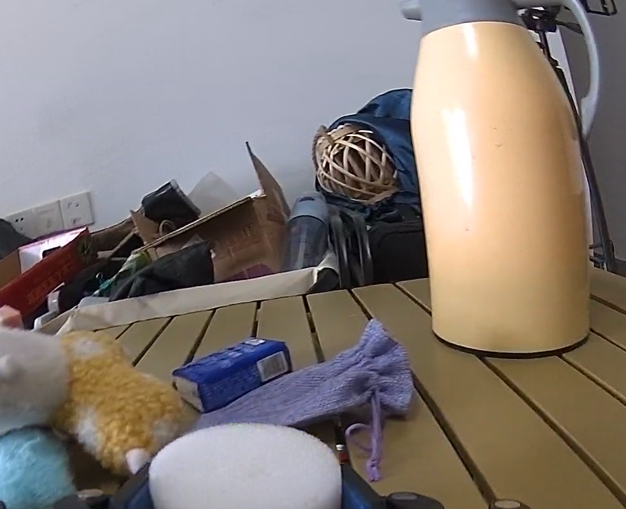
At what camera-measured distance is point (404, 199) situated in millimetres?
1008

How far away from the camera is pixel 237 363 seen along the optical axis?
12.59 inches

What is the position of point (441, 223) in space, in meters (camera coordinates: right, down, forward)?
(0.099, -0.026, 0.358)

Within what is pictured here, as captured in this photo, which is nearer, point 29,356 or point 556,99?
point 29,356

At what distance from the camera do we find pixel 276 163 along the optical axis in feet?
3.839

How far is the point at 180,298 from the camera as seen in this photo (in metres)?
0.652

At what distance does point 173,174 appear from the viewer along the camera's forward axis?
1.155 metres

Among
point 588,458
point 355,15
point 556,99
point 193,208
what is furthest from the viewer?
point 355,15

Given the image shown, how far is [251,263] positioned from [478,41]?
54.7 cm

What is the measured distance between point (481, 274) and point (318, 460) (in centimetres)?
25.6

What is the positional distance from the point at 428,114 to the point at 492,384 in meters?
0.203

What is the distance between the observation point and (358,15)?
1.152 m

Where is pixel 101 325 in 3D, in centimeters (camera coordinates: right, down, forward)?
(-31.0, 9.6, 64.4)

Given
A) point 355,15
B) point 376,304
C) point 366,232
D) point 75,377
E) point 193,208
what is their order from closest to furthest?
point 75,377 < point 376,304 < point 366,232 < point 193,208 < point 355,15

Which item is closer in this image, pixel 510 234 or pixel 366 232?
pixel 510 234

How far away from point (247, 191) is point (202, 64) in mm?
358

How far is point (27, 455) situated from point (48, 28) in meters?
1.299

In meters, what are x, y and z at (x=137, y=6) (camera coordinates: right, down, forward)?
(-0.431, -0.696, 1.098)

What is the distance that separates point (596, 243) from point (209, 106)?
100.0cm

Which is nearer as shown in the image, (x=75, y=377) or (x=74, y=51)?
(x=75, y=377)

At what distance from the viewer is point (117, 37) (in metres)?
1.103

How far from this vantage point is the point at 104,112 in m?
1.122

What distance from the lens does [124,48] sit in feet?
3.634
